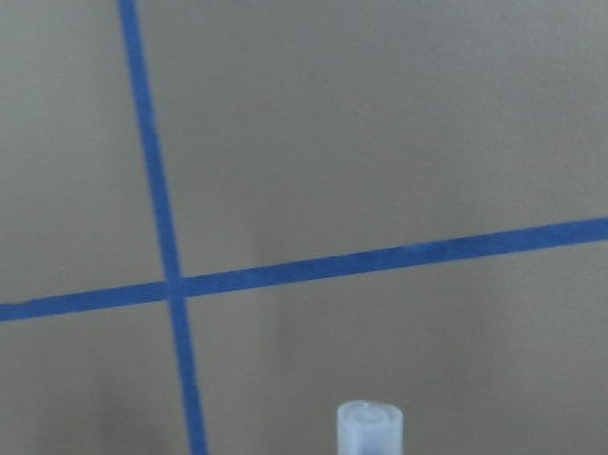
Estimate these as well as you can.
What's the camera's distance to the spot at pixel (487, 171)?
10.7in.
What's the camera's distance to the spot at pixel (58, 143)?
13.0in.
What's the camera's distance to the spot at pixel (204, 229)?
12.2in.
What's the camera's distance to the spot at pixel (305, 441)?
11.8in.
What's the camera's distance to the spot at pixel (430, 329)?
11.1in.
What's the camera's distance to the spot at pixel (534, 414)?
10.6in.
